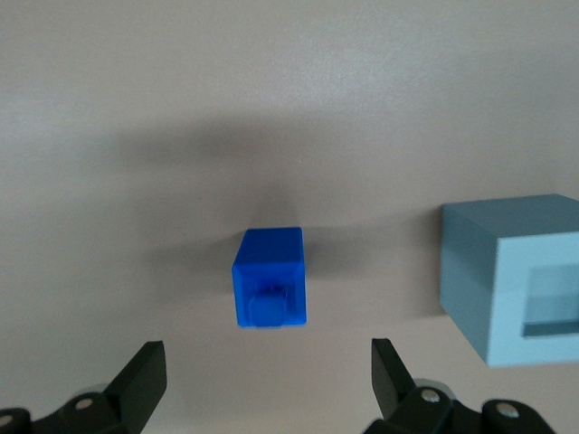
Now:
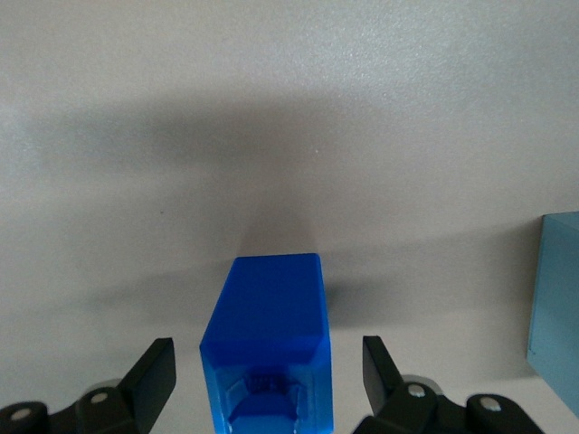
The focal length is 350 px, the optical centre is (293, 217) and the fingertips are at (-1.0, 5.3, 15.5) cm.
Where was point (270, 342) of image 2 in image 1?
[272, 264]
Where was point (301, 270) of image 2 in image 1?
[289, 235]
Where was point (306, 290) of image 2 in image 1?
[292, 244]
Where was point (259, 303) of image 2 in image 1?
[264, 249]
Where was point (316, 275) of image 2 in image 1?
[298, 237]
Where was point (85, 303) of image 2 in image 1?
[146, 259]
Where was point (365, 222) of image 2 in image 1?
[330, 207]
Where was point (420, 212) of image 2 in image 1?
[365, 201]
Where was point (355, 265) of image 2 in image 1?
[325, 235]
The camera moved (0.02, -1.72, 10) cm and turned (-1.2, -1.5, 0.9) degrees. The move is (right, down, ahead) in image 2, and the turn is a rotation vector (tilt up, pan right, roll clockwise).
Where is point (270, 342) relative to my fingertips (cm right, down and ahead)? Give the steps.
Match in image 1: (272, 264)
Lens distortion: small
Corrected for the turn = (272, 264) rotated by (1.2, 1.5, -0.9) degrees = (282, 257)
Shift in y = 257 − 342 = -85 px
Pixels from centre = 257 − 217 = 40 px
Depth = (focal length × move down − pixels from centre × move ahead) / shift = (350 × (-1.72) − 40 × 10) / (-85) = (-602 − 400) / (-85) = -1002 / (-85) = 11.8 cm
Right of the camera = (x − centre x) × depth / focal length = (270 − 293) × 11.8 / 350 = -0.8 cm
Down from the camera = (y − centre y) × depth / focal length = (342 − 217) × 11.8 / 350 = 4.2 cm
From the fingertips = (right, down, depth) − fingertips = (-0.8, 4.2, 11.8) − (-1.0, 5.3, 15.5) = (0.2, -1.1, -3.7) cm
Between the fingers? maybe
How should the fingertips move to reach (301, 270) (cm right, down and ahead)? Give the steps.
Match in image 1: (289, 235)
Lens distortion: small
Corrected for the turn = (289, 235) rotated by (1.2, 1.5, -0.9) degrees = (298, 228)
Shift in y = 228 − 270 = -42 px
Pixels from centre = 228 − 217 = 11 px
Depth = (focal length × move down − pixels from centre × move ahead) / shift = (350 × (-1.72) − 11 × 10) / (-42) = (-602 − 110) / (-42) = -712 / (-42) = 17.0 cm
Right of the camera = (x − centre x) × depth / focal length = (301 − 293) × 17.0 / 350 = 0.4 cm
Down from the camera = (y − centre y) × depth / focal length = (270 − 217) × 17.0 / 350 = 2.6 cm
From the fingertips = (right, down, depth) − fingertips = (0.4, 2.6, 17.0) − (-1.0, 5.3, 15.5) = (1.4, -2.7, 1.5) cm
Between the fingers? no
